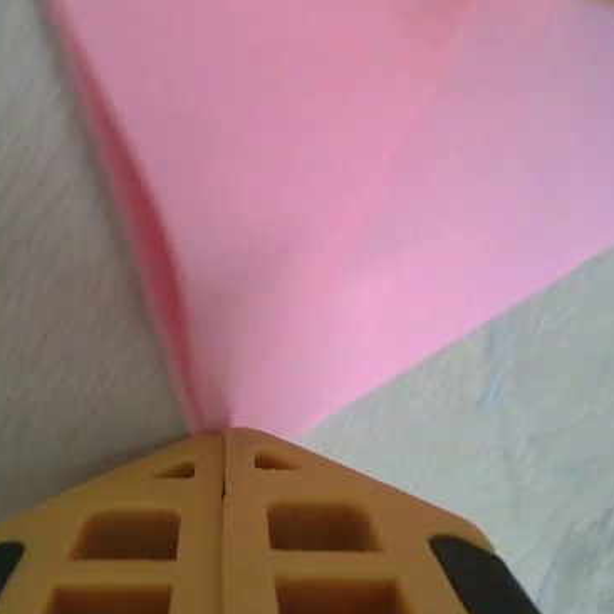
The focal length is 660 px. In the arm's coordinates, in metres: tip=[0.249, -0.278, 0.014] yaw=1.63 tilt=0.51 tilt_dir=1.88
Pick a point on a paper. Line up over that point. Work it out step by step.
Paper: at (322, 109)
Where the gripper would land: (219, 459)
Error right in the picture ≈ 0.014 m
Error up in the picture ≈ 0.049 m
Picture right, in the arm's axes = (cos(yaw), sin(yaw)) = (cos(1.63), sin(1.63)) = (-0.059, 0.998)
Picture up, in the arm's axes = (-sin(yaw), cos(yaw)) = (-0.998, -0.059)
Move = error right × picture right + error up × picture up = 0.014 × (-0.059, 0.998) + 0.049 × (-0.998, -0.059) = (-0.050, 0.011) m
Target = tip + move = (0.249, -0.278) + (-0.050, 0.011) = (0.199, -0.267) m
Distance to move = √((-0.050)² + 0.011²) = 0.051 m
Lined up already (within 0.02 m)? 0.051 ≥ 0.02, so no
